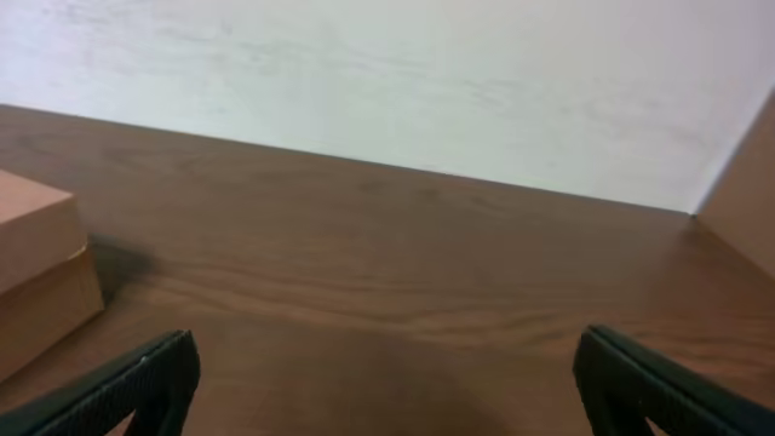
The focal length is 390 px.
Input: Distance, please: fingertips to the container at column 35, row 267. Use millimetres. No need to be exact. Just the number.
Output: 248
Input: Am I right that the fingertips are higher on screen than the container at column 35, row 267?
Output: no
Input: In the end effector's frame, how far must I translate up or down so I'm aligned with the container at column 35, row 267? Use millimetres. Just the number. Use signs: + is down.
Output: 52
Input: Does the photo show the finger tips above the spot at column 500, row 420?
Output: yes
